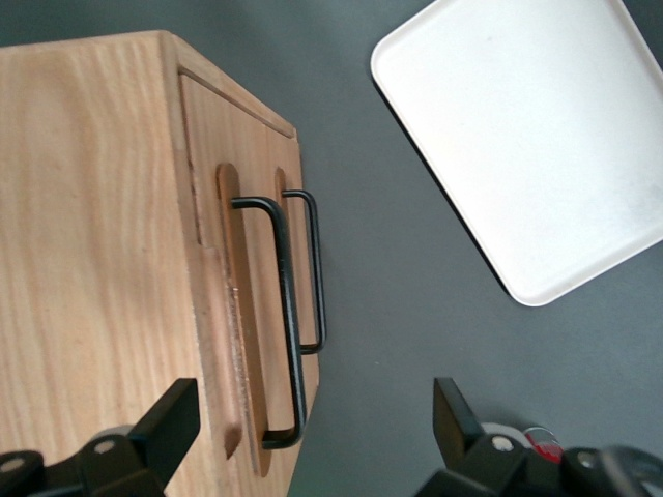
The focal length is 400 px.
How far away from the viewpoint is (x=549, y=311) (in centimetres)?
51.0

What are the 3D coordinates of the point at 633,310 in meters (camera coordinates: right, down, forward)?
(0.375, 0.078, 0.499)

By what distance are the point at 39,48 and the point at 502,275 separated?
494mm

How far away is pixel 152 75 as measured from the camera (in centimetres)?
18.2

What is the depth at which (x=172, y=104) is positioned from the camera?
0.617 feet

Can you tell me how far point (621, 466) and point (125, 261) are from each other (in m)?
0.204

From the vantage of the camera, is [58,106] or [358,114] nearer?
[58,106]

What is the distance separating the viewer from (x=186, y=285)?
0.639ft

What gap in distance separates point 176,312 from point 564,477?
171 millimetres

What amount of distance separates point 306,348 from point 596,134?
42.0cm

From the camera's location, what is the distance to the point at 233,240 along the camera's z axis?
9.59 inches

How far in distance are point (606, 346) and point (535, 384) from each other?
10.2 centimetres

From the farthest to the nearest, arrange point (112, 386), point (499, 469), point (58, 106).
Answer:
point (112, 386) → point (58, 106) → point (499, 469)

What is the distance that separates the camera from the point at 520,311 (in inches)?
20.26

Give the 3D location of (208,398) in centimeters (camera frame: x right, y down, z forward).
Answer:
(-6.6, 7.7, 20.5)

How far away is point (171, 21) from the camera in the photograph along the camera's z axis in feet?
1.637

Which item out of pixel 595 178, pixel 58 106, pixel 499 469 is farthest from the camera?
pixel 595 178

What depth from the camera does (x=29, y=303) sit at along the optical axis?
0.206 meters

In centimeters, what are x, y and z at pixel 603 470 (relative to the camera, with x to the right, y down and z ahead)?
(5.7, 4.7, 8.4)

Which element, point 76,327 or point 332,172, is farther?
point 332,172

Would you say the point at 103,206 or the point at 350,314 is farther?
the point at 350,314

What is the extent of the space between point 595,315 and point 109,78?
0.566 metres

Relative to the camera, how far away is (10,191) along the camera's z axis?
0.648 ft
